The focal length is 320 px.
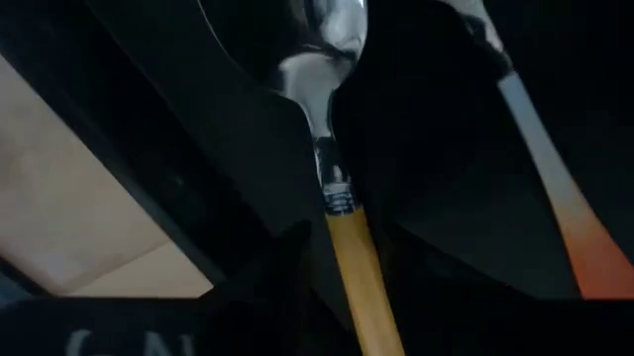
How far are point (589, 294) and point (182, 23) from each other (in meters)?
0.17

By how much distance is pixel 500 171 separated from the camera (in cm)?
10.0

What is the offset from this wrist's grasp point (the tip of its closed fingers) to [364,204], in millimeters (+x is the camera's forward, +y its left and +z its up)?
(7, -6, 11)

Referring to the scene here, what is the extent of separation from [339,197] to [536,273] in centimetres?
7.8

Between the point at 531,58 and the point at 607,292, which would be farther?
the point at 607,292

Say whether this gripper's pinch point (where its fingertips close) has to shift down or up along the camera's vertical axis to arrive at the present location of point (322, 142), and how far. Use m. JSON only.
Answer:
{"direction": "up", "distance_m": 0.032}

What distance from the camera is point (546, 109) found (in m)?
0.09

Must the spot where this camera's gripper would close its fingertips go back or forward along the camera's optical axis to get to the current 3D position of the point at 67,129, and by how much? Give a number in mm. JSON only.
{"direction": "forward", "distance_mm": 24}

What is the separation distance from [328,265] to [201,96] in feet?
0.27

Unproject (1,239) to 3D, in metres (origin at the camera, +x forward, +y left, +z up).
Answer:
(0.180, 0.180, -0.033)

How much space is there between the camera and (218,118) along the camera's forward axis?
0.371ft

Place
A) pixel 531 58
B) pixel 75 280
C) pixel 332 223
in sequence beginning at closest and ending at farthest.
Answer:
pixel 531 58 < pixel 332 223 < pixel 75 280

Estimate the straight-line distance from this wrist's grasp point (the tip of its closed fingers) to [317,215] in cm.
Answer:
1.9

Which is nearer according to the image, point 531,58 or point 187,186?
point 531,58

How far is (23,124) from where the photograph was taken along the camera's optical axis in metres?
0.14

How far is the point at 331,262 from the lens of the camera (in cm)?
13.4

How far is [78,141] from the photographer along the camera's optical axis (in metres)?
0.14

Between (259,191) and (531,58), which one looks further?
(259,191)

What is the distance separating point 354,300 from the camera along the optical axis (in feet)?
0.35

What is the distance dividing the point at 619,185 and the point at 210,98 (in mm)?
131

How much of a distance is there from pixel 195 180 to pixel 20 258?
0.15m

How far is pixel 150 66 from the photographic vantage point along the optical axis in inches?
4.30

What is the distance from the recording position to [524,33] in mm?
82

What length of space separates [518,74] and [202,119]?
10.0 cm

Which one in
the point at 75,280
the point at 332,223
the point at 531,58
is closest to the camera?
the point at 531,58

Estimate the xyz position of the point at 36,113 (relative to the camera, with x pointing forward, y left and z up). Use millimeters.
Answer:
(133, 119, 29)

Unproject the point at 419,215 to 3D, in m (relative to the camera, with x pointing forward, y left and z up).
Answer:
(0.114, -0.036, -0.012)
